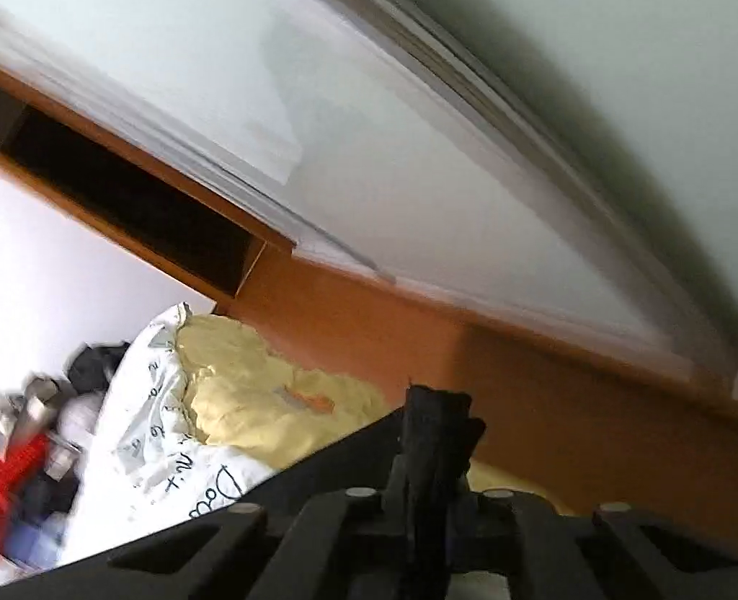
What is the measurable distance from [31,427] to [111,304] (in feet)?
2.65

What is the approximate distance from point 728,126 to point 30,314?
304.2cm

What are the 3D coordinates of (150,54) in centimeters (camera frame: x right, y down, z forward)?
(-26.5, -29.3, 55.5)

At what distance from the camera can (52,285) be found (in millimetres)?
2548

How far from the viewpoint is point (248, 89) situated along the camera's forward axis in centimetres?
52.1

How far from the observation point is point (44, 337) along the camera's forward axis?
2536mm

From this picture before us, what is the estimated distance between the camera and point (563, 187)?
347 mm

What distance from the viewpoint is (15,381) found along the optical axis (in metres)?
2.46

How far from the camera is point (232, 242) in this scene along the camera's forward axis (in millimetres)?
3378

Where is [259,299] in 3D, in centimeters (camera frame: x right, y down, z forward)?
(-51.6, -0.7, 248.7)

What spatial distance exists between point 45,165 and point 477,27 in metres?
3.10

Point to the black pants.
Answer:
(434, 415)

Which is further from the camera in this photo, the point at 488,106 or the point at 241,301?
the point at 241,301

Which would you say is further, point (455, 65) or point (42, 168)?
point (42, 168)

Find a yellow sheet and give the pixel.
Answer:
(253, 376)

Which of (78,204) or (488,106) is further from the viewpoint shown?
(78,204)

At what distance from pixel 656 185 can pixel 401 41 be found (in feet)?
0.67

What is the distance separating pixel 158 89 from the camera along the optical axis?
2.286ft

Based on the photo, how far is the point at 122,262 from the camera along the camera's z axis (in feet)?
8.97
